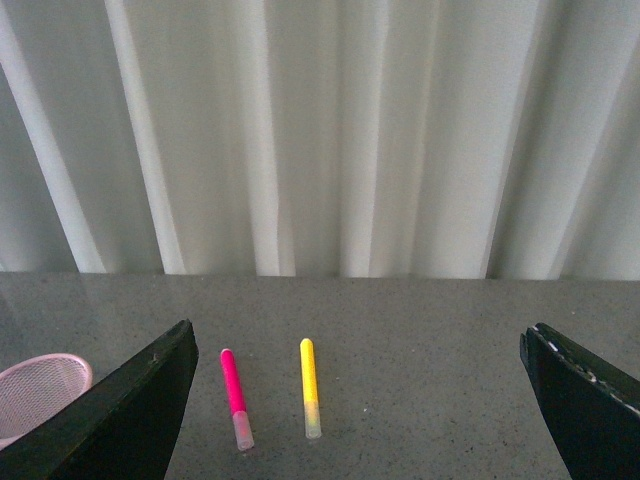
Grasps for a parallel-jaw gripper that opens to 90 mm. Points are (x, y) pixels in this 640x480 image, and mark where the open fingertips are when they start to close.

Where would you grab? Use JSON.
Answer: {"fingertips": [[219, 399], [251, 391]]}

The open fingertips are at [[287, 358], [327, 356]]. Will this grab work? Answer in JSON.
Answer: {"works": true}

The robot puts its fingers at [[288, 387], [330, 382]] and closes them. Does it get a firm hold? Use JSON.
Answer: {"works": true}

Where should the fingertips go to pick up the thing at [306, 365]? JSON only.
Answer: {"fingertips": [[294, 380], [325, 379]]}

